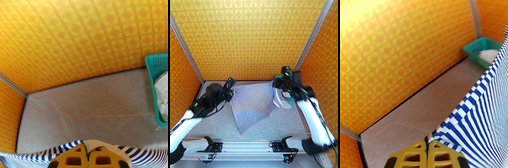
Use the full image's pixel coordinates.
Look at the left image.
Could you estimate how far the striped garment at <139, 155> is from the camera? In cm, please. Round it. 8
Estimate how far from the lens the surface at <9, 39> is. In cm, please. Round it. 43
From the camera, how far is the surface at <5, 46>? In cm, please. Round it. 46
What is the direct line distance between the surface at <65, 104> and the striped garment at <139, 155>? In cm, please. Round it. 58
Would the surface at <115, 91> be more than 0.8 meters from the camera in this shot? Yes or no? no
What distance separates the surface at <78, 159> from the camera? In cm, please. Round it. 6
